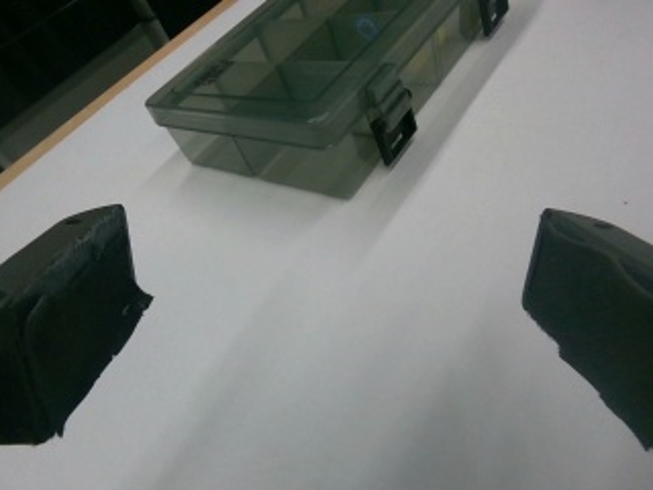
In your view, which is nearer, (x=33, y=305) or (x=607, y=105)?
(x=33, y=305)

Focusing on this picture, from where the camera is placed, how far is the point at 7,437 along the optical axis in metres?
0.065

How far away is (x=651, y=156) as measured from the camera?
0.174m

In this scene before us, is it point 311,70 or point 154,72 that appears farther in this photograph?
point 154,72

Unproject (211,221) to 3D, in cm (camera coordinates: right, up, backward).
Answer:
(-6.2, 1.3, -23.1)

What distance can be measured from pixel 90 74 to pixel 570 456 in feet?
6.181

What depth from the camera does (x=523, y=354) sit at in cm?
13.9

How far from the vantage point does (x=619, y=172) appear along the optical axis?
0.571 feet

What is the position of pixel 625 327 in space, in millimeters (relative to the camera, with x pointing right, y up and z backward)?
(48, -13, -74)

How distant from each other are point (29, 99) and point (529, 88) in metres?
1.930

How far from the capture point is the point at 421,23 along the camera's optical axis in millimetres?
212

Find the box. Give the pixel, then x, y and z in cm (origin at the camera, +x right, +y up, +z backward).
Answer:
(315, 92), at (-0.5, 6.6, -19.2)

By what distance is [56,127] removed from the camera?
153.9 centimetres

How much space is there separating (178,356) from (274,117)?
108 mm

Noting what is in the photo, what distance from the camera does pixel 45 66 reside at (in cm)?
163.0

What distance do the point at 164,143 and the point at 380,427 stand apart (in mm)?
254

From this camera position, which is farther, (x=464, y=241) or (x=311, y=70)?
(x=311, y=70)

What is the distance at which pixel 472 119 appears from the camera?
22.1 cm
